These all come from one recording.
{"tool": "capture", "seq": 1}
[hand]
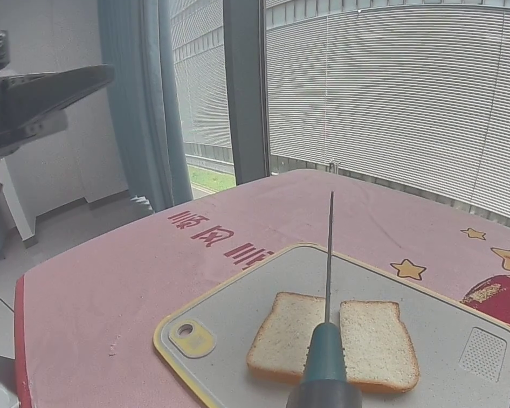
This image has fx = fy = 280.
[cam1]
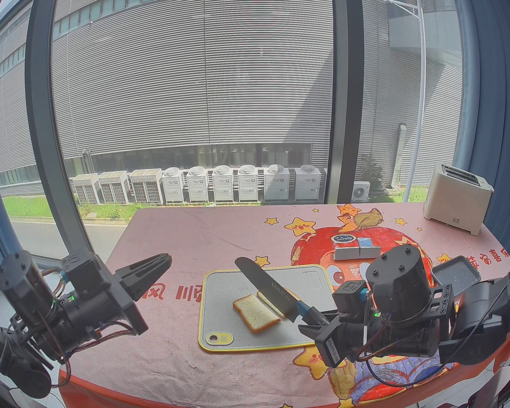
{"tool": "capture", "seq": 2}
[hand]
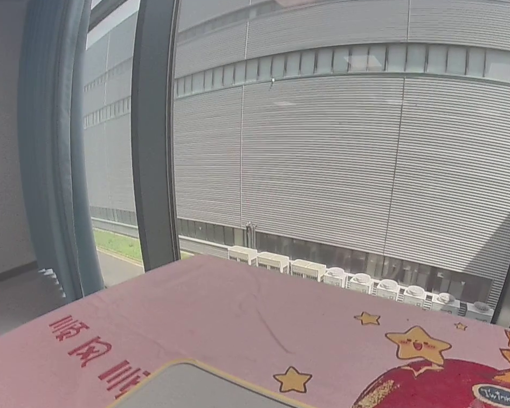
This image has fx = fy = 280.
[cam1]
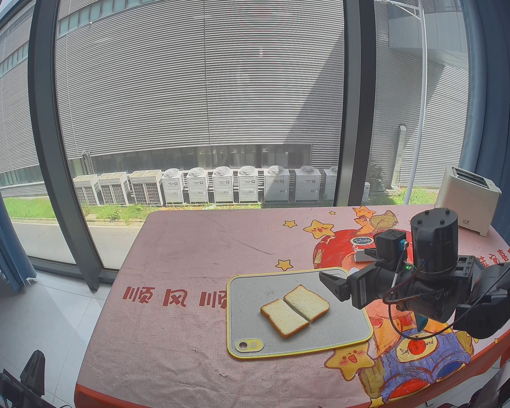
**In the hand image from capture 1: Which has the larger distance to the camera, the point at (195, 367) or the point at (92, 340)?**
the point at (92, 340)

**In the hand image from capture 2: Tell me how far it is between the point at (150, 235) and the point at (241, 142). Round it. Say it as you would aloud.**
twenty-four inches

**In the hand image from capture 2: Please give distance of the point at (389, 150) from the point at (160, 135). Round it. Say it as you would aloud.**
thirty-nine inches

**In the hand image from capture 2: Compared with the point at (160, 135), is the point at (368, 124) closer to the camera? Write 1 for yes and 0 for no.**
1

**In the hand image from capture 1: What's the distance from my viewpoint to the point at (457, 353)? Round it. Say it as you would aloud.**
six inches

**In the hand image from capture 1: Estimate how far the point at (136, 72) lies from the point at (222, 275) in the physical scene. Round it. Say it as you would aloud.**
seventy-six inches

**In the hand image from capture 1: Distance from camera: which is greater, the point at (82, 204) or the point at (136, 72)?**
the point at (82, 204)

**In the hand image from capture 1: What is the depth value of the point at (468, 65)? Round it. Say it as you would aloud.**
twenty-five inches

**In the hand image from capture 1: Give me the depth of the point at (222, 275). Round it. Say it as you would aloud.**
eleven inches

